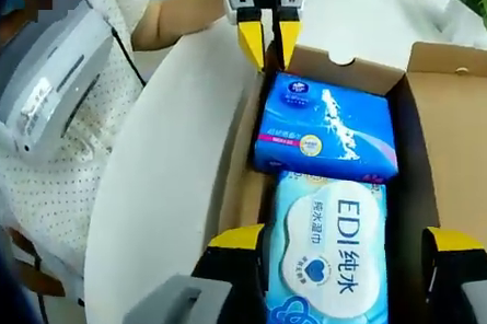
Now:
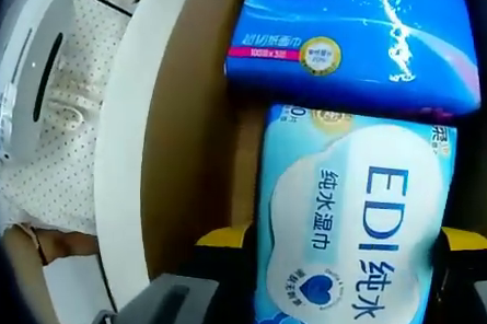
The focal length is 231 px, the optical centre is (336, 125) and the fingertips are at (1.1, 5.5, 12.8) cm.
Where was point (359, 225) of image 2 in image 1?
[336, 230]
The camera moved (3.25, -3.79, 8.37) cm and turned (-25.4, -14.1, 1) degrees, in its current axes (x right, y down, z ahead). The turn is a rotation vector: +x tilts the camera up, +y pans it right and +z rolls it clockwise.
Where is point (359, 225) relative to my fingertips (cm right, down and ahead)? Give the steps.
Match in image 1: (336, 230)
Lens distortion: small
With the camera's turn undone = (336, 230) rotated by (25.4, 14.1, -1) degrees = (393, 122)
Shift in y = 122 - 225 = -103 px
Pixels from centre = 122 - 125 = -3 px
Depth = (focal length · move down - pixels from centre · move ahead) / shift = (231 · (-3.79) - (-3) · 8.37) / (-103) = (-875.49 - (-25.11)) / (-103) = -850.38 / (-103) = 8.3 cm
Right of the camera ≈ 0.9 cm
Down from the camera ≈ 3.9 cm
Offset = (right, down, depth) - fingertips = (0.9, 3.9, 8.3) - (1.1, 5.5, 12.8) = (-0.2, -1.6, -4.5) cm
Between the fingers? maybe
